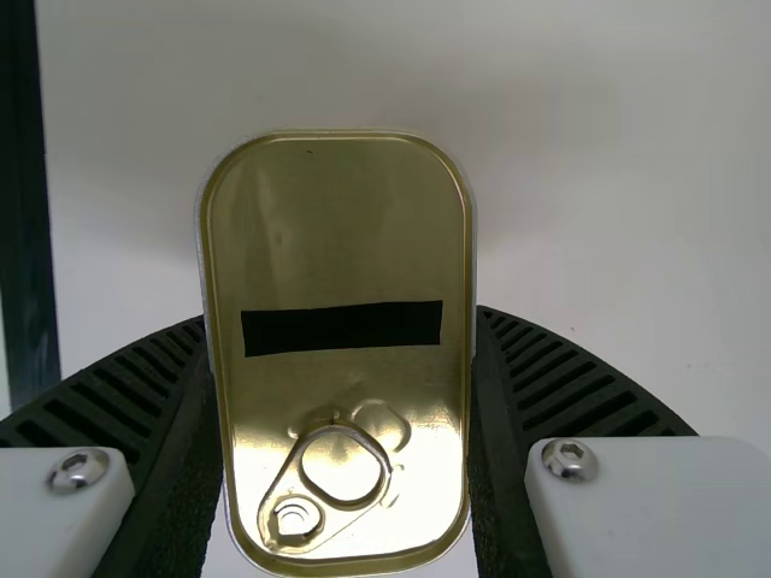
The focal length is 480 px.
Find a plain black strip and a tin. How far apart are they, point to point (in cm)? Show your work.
Plain black strip: at (407, 322), depth ≈ 9.9 cm
Tin: at (335, 234), depth ≈ 9.5 cm
Offset in the image plane ≈ 2.3 cm
Depth offset = 9.9 − 9.5 = 0.4 cm
Total distance = √(offset in the image plane² + depth offset²) = √(2.3² + 0.4²) = 2.3 cm
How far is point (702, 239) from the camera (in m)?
0.184
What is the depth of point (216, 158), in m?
0.163
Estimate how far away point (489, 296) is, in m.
0.180
